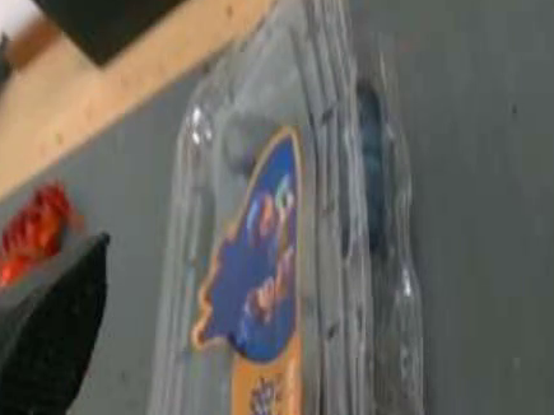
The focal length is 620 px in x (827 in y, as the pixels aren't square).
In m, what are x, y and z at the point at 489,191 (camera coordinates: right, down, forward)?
(0.077, -0.004, 0.220)

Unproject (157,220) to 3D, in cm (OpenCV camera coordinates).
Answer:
(-6.8, 0.6, 36.0)

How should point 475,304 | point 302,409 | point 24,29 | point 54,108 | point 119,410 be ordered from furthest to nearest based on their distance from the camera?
point 24,29 > point 54,108 > point 119,410 > point 475,304 > point 302,409

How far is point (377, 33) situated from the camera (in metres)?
0.308

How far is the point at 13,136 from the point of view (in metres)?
0.600

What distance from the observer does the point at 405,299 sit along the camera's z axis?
0.221 m

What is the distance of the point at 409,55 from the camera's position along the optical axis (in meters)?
0.284

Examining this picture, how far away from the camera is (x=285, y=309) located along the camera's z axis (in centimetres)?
19.6

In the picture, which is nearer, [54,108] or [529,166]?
[529,166]

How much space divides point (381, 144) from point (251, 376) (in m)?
0.098

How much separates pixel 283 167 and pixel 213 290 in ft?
0.146

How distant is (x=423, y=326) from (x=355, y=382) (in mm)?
53

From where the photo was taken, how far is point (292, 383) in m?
0.181

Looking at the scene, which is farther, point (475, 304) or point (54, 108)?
point (54, 108)

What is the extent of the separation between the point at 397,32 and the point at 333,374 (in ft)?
0.539

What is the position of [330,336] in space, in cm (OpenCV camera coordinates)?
(1.6, 2.8, 17.9)

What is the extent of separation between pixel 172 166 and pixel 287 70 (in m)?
0.153

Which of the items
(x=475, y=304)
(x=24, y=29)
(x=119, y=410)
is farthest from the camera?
(x=24, y=29)

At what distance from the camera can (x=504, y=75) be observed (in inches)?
9.48

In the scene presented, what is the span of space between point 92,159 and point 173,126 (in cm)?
9.0

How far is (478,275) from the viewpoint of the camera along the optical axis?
0.680 ft

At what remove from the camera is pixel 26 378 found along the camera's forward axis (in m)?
0.089

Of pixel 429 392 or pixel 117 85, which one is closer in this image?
pixel 429 392
